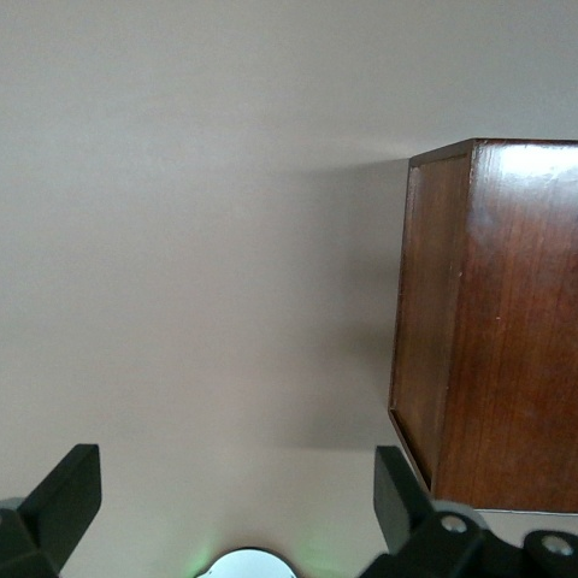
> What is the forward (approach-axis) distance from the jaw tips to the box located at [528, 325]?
approx. 247 mm
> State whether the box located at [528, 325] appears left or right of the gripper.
right
